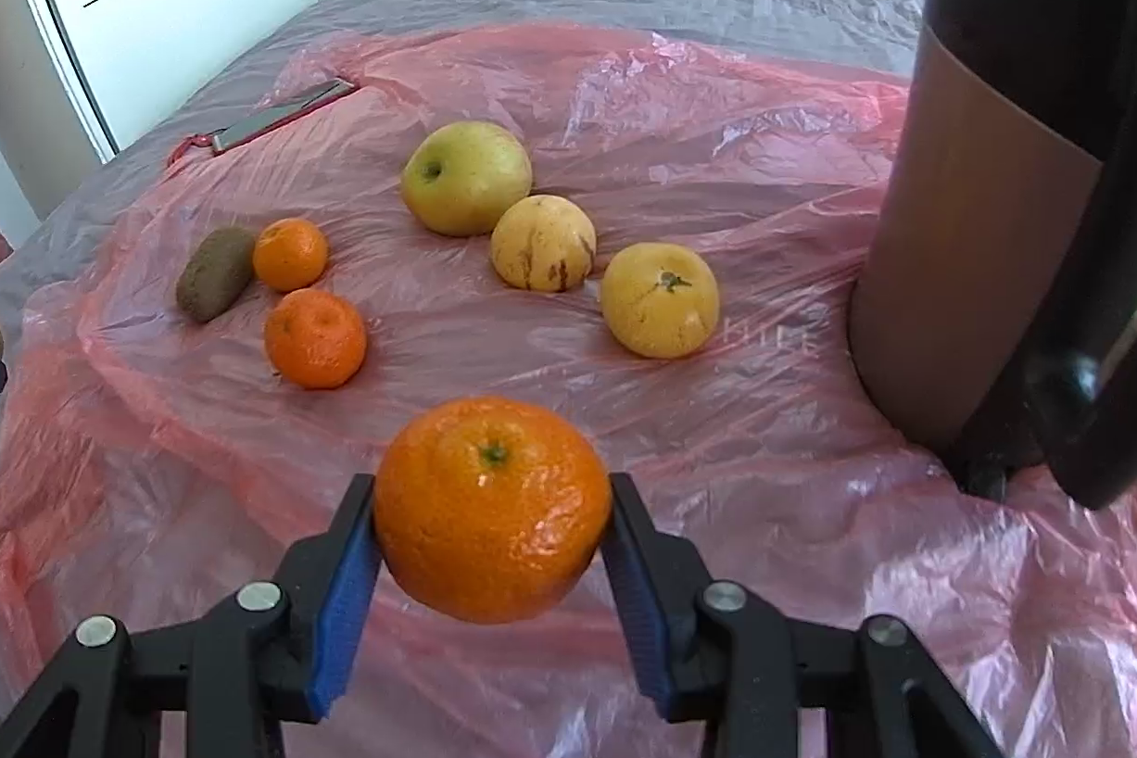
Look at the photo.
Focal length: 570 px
[INFO] required jaw opening for the orange mandarin (cm): 4.3
[INFO] camera depth of the orange mandarin (cm): 9.3
[INFO] the sheet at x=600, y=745 depth (cm): 13.0
[INFO] dist the sheet to the orange mandarin at x=493, y=507 (cm): 10.0
